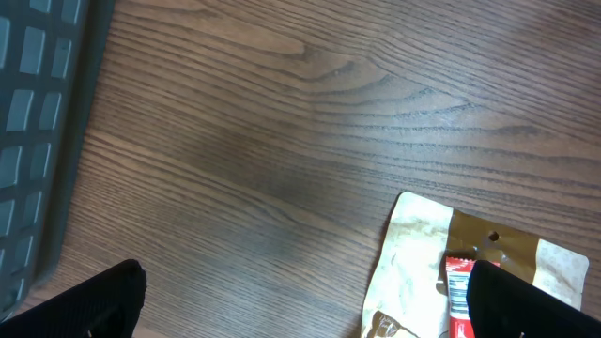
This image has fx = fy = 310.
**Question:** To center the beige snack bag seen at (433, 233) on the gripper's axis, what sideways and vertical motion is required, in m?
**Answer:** Move 0.104 m to the right and 0.079 m down.

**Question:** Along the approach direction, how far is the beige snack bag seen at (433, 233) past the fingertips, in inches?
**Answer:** 4.9 in along the approach axis.

